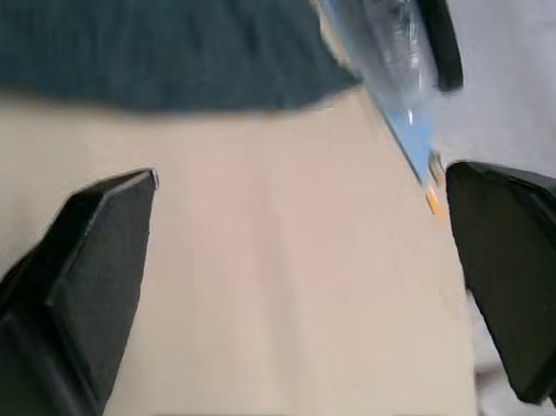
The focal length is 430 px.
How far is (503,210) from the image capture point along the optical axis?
3.09 inches

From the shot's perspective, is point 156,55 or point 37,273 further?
point 156,55

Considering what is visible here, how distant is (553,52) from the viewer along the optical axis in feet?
2.64

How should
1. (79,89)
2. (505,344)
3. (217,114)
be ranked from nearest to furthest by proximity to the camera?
(505,344) → (79,89) → (217,114)

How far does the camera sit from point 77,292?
63mm

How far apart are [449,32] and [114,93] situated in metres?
0.45

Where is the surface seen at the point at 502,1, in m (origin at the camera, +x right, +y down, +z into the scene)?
(0.426, -0.392, 0.807)

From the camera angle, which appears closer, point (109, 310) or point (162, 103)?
point (109, 310)

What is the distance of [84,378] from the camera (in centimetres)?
6.7

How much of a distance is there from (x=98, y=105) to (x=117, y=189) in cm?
9.2

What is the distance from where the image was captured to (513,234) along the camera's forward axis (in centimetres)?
7.6

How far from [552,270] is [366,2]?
481 millimetres

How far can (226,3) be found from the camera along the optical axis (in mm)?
261

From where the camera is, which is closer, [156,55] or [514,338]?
[514,338]

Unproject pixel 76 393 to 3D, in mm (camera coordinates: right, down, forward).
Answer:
(-32, 30, 68)

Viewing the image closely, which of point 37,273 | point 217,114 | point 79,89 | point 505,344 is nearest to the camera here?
point 37,273

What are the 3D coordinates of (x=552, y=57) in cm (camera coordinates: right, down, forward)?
(51.6, -28.4, 80.7)

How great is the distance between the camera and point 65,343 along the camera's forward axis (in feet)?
0.20

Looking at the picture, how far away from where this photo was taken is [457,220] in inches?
3.85

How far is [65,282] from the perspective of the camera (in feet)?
0.19

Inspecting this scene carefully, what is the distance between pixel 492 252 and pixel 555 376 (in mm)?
23

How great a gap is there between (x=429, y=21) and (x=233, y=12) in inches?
12.20

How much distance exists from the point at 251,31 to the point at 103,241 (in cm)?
24.4
